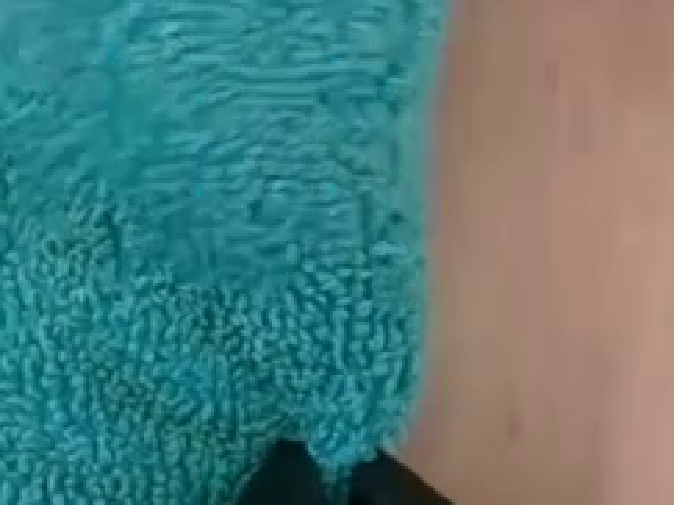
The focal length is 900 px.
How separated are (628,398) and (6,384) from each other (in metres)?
0.077

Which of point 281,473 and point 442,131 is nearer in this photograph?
point 281,473

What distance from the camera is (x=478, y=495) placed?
0.110m

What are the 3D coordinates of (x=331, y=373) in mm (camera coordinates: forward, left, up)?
(109, 1, -15)

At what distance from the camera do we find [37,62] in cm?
11.4

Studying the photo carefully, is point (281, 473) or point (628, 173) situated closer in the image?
point (281, 473)

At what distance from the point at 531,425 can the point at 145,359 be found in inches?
1.90

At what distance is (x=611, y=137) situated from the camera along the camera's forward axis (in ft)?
0.398

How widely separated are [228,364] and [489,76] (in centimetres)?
5.1

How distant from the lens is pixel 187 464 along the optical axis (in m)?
0.107

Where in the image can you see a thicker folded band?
(134, 259)

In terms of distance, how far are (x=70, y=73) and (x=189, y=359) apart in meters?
0.039

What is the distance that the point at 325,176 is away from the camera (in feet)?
0.369

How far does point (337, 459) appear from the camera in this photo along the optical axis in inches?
4.18

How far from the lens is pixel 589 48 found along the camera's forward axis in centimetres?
12.4

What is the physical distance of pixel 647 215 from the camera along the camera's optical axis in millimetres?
119

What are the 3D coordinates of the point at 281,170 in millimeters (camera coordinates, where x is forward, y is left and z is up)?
(112, 7, 10)
